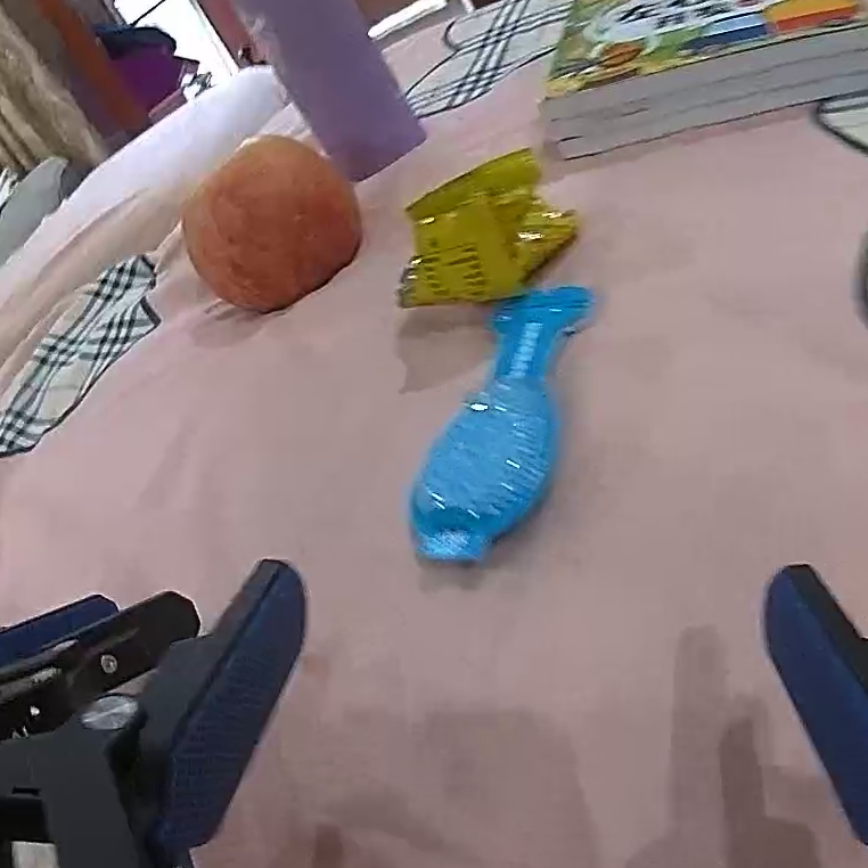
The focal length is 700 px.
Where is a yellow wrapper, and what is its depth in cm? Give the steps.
Position in the image: (488, 234)
Endpoints: (447, 183), (507, 296)
Size in pixels = sqrt((507 - 447)**2 + (296 - 183)**2) = 128 px
Actual size ~ 4.5 cm
Distance = focal length * actual size / size in pixels = 700 * 4.5 / 128 = 24.6 cm
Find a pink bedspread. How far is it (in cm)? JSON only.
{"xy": [538, 830], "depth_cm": 12.8}
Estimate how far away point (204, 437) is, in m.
0.284
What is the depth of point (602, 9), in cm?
37.6
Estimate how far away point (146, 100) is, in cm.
245.4
